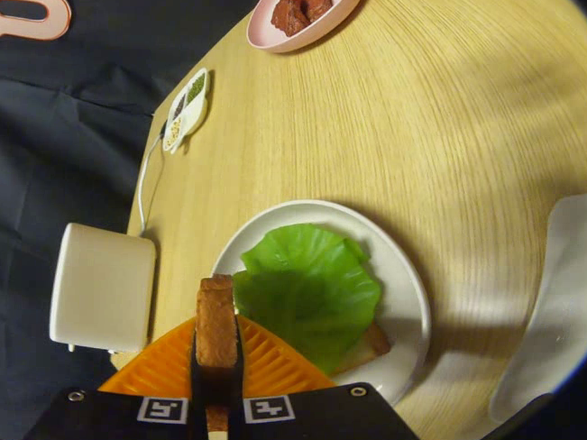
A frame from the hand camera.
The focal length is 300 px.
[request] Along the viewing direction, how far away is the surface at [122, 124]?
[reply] Approx. 88.2 cm.
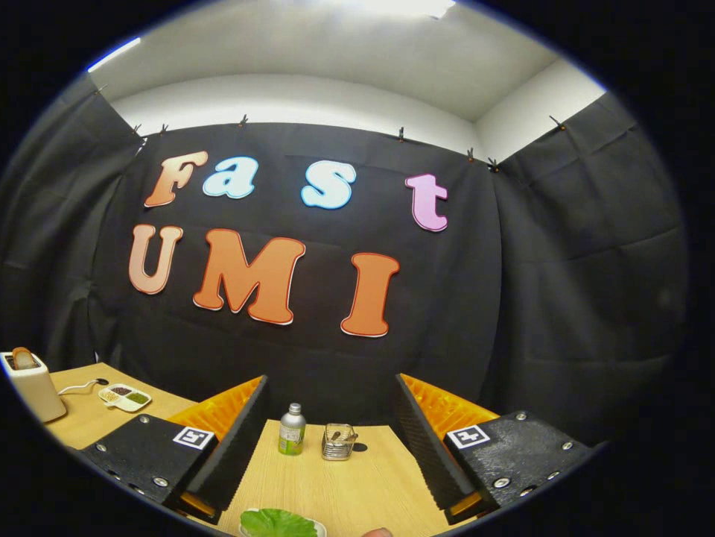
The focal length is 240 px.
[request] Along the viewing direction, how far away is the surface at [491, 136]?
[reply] Approx. 129.6 cm.
